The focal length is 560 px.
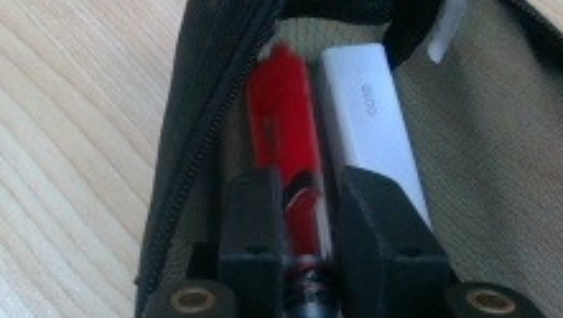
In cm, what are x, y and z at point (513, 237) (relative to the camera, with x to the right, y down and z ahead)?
(7.0, 2.4, 17.0)

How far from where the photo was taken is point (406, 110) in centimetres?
18.4

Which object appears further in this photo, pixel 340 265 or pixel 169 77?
pixel 169 77

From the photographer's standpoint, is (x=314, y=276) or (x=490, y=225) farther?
(x=490, y=225)

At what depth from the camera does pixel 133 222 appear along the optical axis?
0.164m

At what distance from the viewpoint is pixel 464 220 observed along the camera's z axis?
17.1 centimetres

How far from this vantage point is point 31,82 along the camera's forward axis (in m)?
0.184

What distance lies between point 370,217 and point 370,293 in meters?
0.012

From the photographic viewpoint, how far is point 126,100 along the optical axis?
183mm

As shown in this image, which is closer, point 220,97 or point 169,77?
point 220,97

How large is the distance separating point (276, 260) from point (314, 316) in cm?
2.2

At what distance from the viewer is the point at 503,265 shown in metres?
0.165

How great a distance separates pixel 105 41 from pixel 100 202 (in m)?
0.060

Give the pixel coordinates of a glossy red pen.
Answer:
(289, 159)

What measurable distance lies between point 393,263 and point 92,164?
0.123 m

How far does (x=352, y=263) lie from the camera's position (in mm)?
90

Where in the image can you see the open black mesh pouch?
[531, 179]

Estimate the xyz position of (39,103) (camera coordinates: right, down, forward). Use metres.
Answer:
(-0.080, -0.019, 0.181)

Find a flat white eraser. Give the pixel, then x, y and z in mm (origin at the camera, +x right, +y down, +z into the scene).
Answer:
[370,125], at (25, -9, 160)

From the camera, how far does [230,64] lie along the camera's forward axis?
10.3 cm
